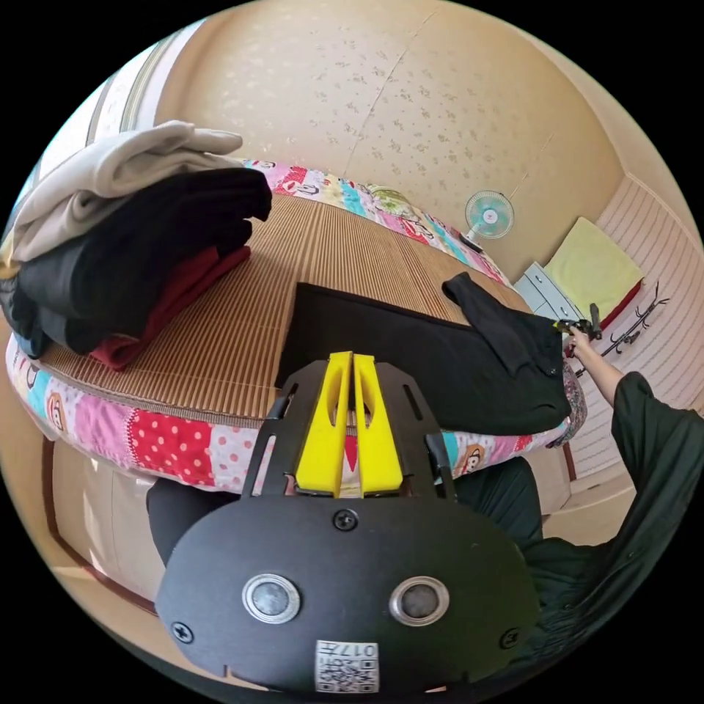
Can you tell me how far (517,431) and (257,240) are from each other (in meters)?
0.873

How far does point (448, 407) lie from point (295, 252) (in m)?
0.528

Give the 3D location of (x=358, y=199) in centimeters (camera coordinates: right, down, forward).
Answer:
(2.3, -101.8, 109.9)

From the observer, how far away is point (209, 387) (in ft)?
0.803

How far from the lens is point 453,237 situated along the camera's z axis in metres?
1.443

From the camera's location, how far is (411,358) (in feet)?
1.401

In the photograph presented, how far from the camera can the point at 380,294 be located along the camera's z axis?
535 mm

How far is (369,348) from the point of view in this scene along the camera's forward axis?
1.304 feet

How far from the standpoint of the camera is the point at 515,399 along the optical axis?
492 mm

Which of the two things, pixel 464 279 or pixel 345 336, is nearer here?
pixel 345 336

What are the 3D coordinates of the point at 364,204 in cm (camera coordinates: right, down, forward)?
(6.4, -96.4, 109.0)

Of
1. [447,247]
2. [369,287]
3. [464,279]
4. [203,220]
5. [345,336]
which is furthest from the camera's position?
[447,247]

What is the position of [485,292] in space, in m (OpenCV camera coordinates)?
(0.573, -0.288, 0.776)

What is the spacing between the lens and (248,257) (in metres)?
0.427

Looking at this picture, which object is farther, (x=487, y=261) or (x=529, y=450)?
(x=487, y=261)

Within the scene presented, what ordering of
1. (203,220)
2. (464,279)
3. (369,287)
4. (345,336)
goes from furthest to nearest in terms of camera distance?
(464,279) → (369,287) → (345,336) → (203,220)

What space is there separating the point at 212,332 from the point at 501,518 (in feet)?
2.586

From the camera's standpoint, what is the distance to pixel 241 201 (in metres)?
0.264

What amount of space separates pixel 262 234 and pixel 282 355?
1.435ft

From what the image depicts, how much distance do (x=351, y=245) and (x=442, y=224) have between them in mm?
1558

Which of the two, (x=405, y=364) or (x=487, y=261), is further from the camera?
(x=487, y=261)

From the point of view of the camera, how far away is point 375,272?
0.598 m

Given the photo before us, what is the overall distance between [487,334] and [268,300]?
2.171 feet
